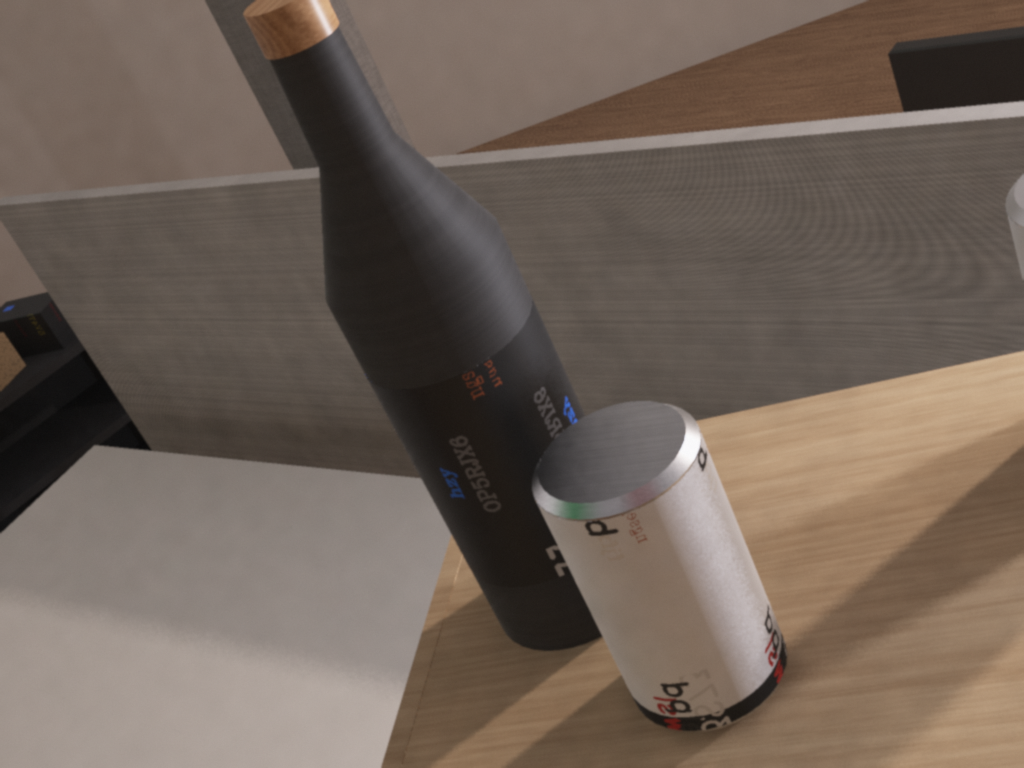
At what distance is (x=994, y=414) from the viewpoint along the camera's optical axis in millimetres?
647

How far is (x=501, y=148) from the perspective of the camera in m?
4.030

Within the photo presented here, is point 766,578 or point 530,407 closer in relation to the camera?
point 530,407

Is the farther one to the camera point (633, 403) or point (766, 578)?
point (766, 578)

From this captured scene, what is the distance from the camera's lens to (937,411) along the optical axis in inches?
26.17

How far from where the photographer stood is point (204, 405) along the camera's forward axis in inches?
68.41

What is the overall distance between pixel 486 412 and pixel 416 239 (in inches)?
3.02

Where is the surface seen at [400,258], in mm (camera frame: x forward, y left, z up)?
(534, 42, 47)

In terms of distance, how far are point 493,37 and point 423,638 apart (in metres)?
3.444

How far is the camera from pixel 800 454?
2.225 ft

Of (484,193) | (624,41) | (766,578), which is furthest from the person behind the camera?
(624,41)

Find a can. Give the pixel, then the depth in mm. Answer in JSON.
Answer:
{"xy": [662, 564], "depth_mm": 511}

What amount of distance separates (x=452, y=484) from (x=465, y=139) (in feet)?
11.818

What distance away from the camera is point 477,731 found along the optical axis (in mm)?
611

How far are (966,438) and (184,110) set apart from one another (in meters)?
3.708

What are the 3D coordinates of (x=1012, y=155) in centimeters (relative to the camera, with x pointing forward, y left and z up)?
(94.1, -33.2, 15.1)

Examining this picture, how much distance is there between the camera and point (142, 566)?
59.88 inches

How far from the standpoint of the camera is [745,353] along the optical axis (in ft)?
3.905
